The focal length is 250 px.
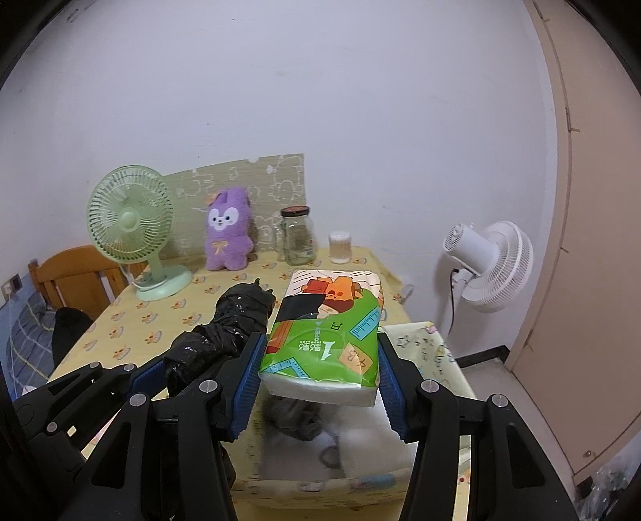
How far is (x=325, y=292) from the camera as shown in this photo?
0.131m

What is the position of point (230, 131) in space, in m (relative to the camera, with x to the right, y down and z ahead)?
(-0.245, -0.405, 0.575)

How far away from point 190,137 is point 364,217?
58.0 centimetres

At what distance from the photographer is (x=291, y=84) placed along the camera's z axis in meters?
0.526

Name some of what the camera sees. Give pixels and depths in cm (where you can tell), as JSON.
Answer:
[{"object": "green tissue pack", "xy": [329, 336], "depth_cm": 10.9}, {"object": "patterned fabric storage box", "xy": [424, 344], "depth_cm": 24.3}, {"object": "wooden chair", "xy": [76, 276]}, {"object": "white floor fan", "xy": [492, 264], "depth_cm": 57.6}]

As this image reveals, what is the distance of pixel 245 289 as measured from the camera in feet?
0.553

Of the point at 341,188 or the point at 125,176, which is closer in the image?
the point at 125,176

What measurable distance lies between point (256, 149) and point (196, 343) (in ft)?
2.085

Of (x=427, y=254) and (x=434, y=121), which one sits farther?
(x=427, y=254)

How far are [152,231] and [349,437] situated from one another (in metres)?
0.525

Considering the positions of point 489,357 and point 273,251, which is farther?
point 489,357

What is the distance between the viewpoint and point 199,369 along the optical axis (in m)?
0.111

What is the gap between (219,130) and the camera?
56.9 cm

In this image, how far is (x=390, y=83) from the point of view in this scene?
531mm

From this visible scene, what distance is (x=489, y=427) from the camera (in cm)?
5.3

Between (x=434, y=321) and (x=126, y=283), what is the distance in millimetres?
1227

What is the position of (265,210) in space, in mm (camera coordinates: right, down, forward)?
(-153, -190, 689)

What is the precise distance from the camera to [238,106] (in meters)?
0.543
